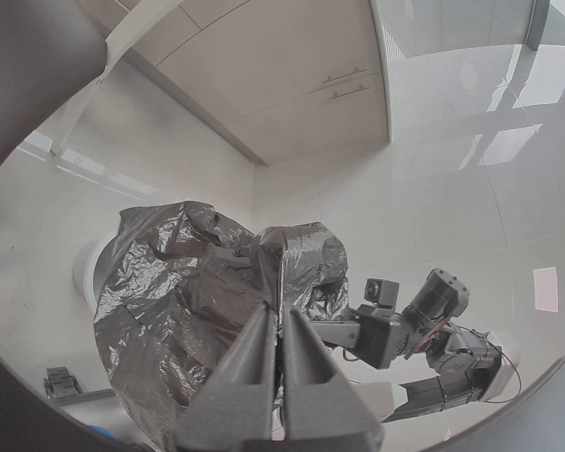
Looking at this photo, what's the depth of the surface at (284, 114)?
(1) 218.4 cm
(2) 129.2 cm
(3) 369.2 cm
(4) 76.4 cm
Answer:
4
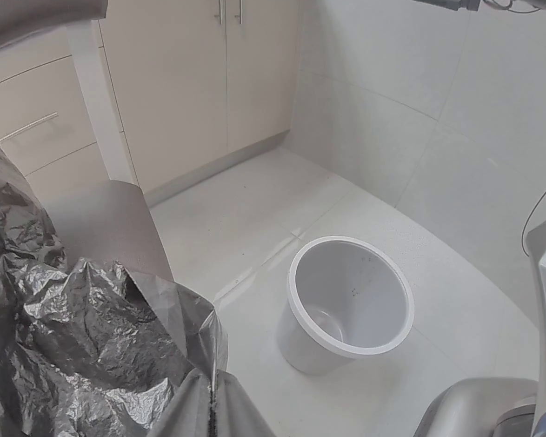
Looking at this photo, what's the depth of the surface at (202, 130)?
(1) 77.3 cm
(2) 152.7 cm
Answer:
1
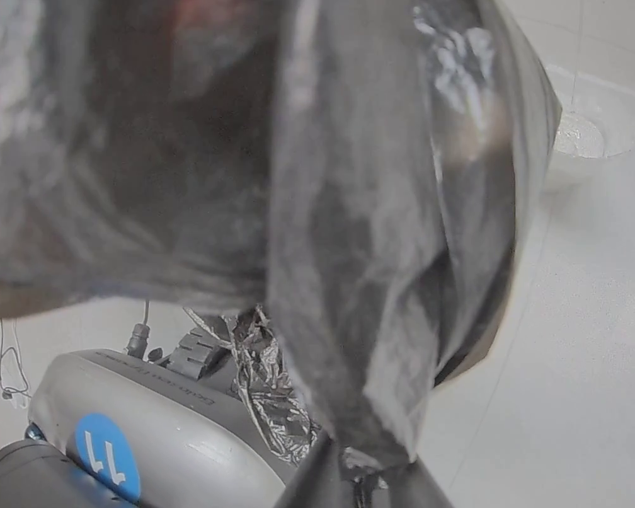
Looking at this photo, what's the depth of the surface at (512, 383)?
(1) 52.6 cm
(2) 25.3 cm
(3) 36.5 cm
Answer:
3
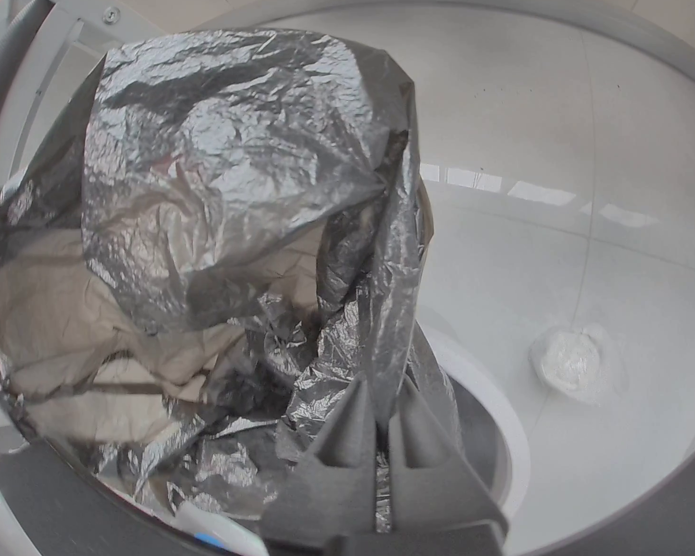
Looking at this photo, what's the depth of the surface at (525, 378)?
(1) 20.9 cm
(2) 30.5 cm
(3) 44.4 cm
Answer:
2
